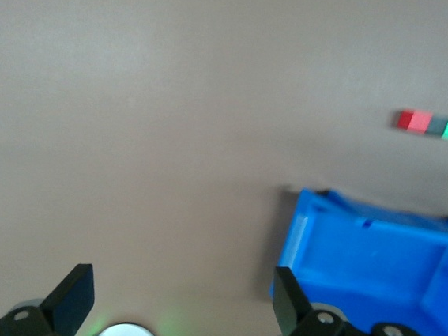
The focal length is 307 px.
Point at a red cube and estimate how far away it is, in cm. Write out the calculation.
Pixel: (413, 120)
Opposite edges: (412, 132), (417, 111)
Size in the image = √((417 - 412)² + (132 - 111)²) = 22 px
Real size ≈ 4.1 cm
Depth = focal length × real size / size in the image = 307 × 4.1 / 22 = 57.2 cm
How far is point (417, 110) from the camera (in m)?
0.593
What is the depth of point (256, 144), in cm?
61.6
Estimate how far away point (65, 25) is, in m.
0.575
